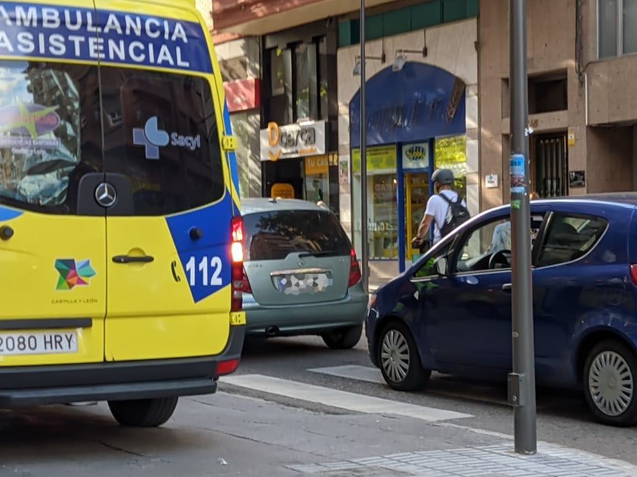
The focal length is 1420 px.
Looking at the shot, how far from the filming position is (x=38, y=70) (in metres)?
8.16

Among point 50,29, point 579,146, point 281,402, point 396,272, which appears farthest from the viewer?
point 396,272

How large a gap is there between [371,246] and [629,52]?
345 inches

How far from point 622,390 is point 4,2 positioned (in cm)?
505

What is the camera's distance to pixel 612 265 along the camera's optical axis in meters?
10.1

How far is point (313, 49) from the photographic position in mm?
32768

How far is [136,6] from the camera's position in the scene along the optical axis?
28.2ft

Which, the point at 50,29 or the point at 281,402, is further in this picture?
the point at 281,402

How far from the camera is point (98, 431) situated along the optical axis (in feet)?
31.3

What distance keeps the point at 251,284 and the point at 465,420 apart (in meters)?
4.32

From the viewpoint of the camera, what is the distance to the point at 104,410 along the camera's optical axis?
1057cm

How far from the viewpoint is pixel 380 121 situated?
3001 cm

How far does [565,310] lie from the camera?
10.4 meters

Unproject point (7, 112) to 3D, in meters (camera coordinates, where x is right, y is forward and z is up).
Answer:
(-1.76, 8.05, 0.71)

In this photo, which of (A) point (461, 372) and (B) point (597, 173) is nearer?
(A) point (461, 372)

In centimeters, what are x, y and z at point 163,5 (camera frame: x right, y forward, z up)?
(-95, 872, 142)

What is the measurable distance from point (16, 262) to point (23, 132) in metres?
0.75

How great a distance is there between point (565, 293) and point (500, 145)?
1638 centimetres

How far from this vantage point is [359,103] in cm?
3111

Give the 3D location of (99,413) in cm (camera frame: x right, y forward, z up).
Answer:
(-162, 1043, -129)

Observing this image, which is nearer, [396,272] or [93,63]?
[93,63]

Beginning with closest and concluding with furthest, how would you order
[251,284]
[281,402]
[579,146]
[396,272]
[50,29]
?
[50,29], [281,402], [251,284], [579,146], [396,272]

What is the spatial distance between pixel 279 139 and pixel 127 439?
984 inches
